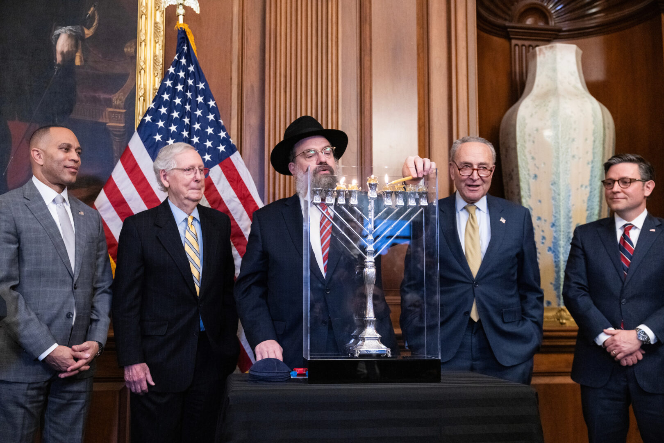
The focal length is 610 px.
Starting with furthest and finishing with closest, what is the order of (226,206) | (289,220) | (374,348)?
(226,206) > (289,220) > (374,348)

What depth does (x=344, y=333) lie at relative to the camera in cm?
185

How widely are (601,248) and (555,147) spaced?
1141 millimetres

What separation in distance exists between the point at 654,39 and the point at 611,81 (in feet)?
1.30

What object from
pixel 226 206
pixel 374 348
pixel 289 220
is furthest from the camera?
pixel 226 206

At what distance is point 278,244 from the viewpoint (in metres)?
2.44

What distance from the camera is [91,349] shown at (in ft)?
8.84

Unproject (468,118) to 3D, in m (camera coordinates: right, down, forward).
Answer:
(0.91, -0.69, 4.05)

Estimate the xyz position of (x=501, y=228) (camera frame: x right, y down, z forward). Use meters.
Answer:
(0.77, 0.03, 2.75)

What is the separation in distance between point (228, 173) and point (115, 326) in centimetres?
124

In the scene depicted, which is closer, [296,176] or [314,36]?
[296,176]

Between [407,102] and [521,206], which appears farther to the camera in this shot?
[407,102]

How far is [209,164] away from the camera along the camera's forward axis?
142 inches

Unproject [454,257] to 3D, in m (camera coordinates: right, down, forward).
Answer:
(0.55, 0.16, 2.69)

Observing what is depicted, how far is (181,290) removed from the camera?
2775mm

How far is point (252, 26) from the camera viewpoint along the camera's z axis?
159 inches

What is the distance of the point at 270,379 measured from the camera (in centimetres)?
177

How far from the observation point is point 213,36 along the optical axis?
401 centimetres

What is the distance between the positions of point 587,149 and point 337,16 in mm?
1883

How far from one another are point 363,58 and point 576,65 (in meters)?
1.54

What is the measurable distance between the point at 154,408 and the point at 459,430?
155 centimetres

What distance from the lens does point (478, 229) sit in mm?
2799
